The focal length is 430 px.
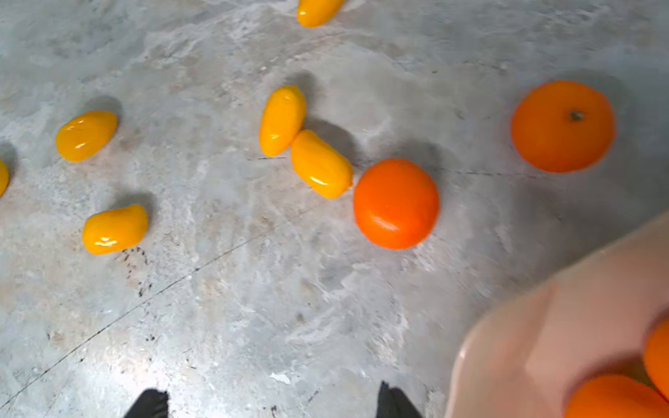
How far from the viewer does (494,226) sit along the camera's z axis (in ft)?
0.812

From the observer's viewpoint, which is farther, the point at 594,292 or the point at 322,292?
the point at 322,292

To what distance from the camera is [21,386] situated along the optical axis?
25.0 centimetres

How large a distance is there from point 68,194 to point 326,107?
0.172m

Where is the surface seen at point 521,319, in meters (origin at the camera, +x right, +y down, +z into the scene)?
(0.072, 0.040, 0.192)

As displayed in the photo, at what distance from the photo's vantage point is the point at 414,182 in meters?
0.220

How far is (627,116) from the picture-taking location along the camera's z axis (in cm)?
24.7

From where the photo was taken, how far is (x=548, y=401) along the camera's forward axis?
232 mm

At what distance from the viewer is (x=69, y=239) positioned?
0.252m

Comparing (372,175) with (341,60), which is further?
(341,60)

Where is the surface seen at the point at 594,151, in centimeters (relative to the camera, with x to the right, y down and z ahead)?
(11.6, -2.6, 21.9)

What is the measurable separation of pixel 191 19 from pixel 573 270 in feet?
0.770

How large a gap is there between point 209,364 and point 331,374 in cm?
6.9

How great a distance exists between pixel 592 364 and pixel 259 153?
0.188 meters

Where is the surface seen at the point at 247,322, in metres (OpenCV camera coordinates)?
(-0.051, 0.060, 0.249)

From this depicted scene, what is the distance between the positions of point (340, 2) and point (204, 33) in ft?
0.281

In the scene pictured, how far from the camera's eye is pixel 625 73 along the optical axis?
0.812 feet

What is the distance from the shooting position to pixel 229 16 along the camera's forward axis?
25.3cm

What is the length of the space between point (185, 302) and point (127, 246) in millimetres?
46

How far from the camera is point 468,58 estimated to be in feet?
0.818

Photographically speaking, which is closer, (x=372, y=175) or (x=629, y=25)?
(x=372, y=175)
